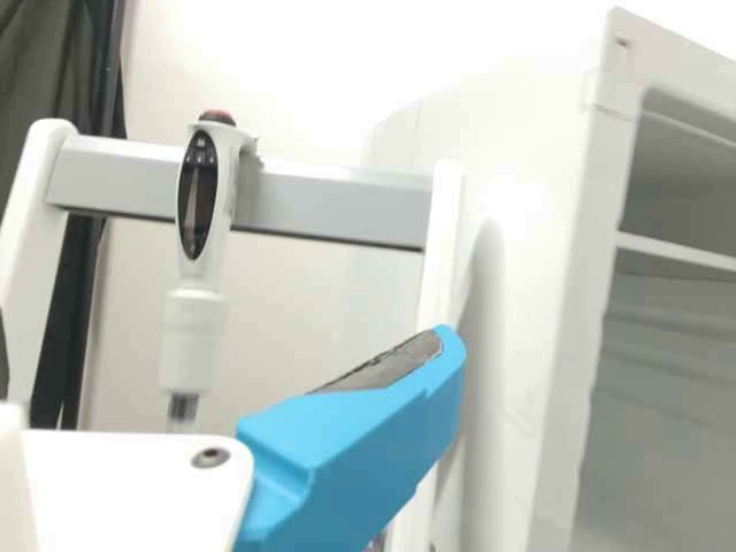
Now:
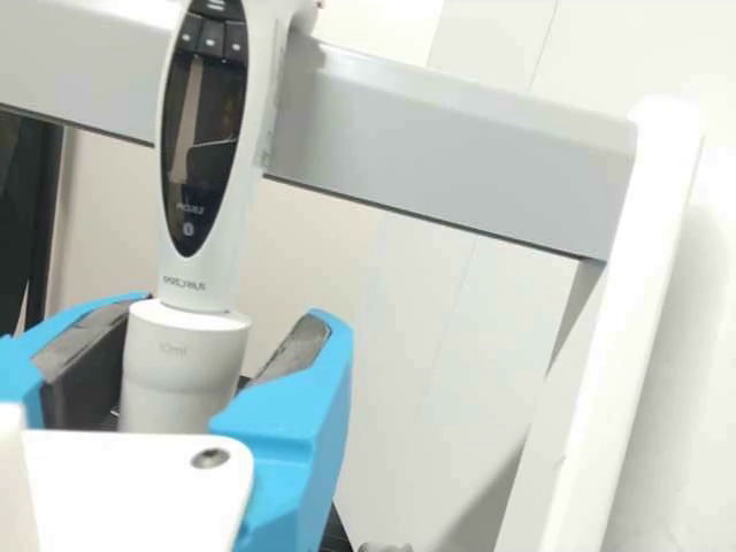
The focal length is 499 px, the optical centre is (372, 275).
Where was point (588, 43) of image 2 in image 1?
[434, 140]
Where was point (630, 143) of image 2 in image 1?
[426, 185]
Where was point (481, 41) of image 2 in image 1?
[387, 149]
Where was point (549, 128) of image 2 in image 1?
[382, 182]
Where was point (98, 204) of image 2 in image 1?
[125, 319]
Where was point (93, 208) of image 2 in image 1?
[121, 324]
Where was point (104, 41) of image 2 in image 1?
[147, 170]
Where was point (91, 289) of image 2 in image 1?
[119, 396]
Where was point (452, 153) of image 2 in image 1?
[333, 201]
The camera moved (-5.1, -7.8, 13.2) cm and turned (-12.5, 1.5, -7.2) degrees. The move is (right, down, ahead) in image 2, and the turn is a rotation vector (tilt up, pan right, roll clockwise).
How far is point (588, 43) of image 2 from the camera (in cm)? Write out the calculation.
Match in image 1: (434, 140)
Lens distortion: small
Corrected for the turn = (434, 140) rotated by (12.5, -1.5, 7.2) degrees = (451, 24)
Parallax in x = 451 − 588 = -137 px
Pixels from centre = 451 − 372 = 79 px
Depth = (focal length × move right − pixels from centre × move ahead) / parallax = (499 × (-5.1) − 79 × 13.2) / (-137) = (-2544.9 − 1042.8) / (-137) = -3587.7 / (-137) = 26.2 cm
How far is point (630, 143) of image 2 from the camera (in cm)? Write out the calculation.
Match in image 1: (426, 185)
Lens distortion: small
Corrected for the turn = (426, 185) rotated by (12.5, -1.5, 7.2) degrees = (435, 74)
Parallax in x = 435 − 630 = -195 px
Pixels from centre = 435 − 372 = 63 px
Depth = (focal length × move right − pixels from centre × move ahead) / parallax = (499 × (-5.1) − 63 × 13.2) / (-195) = (-2544.9 − 831.6) / (-195) = -3376.5 / (-195) = 17.3 cm
